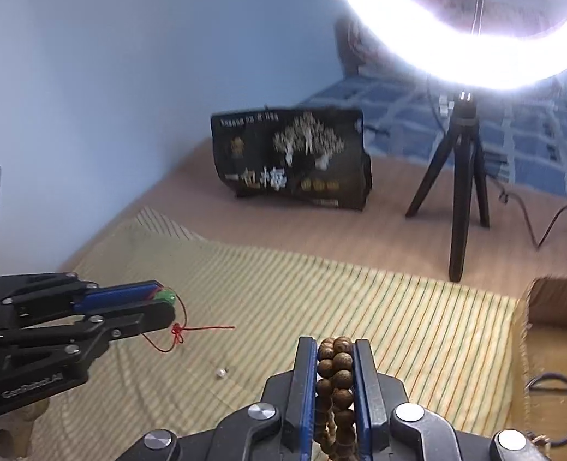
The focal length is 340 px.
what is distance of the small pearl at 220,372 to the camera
around 30.0 cm

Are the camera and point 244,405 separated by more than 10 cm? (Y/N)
Y

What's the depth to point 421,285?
around 33.6 cm

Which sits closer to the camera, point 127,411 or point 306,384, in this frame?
point 306,384

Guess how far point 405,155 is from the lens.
around 58.5 cm

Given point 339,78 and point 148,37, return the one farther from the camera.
point 339,78

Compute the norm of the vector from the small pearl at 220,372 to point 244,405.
around 4.2 cm

